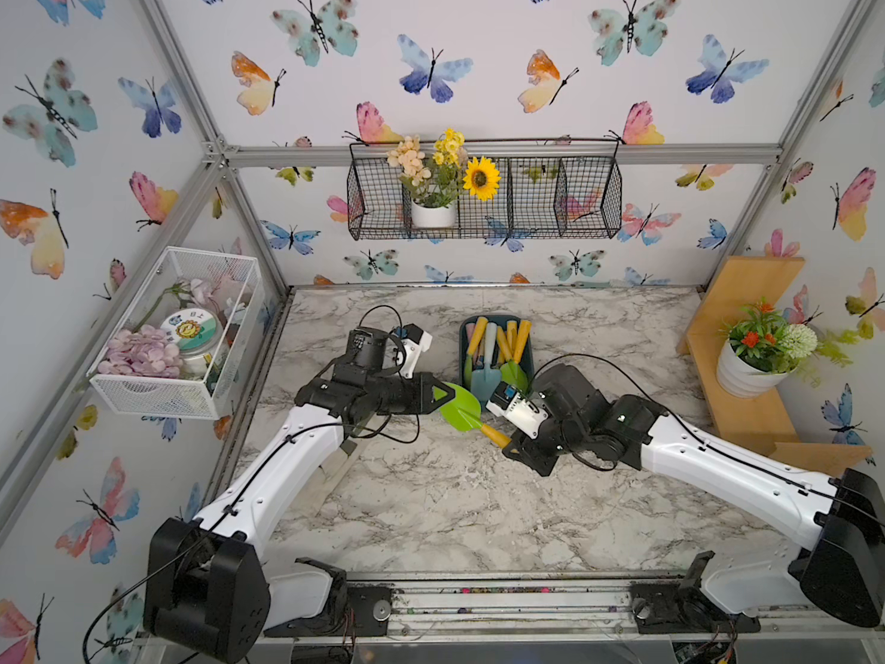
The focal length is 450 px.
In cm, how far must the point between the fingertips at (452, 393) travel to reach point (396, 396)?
13.4
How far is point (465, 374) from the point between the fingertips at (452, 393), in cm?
19.1
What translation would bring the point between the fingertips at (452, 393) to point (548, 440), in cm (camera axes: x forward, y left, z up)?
-12.9, -14.8, -5.1
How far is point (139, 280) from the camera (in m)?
0.693
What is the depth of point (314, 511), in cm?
85.8
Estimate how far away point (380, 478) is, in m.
0.902
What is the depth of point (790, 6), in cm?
76.9
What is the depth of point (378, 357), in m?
0.657
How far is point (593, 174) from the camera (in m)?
0.965
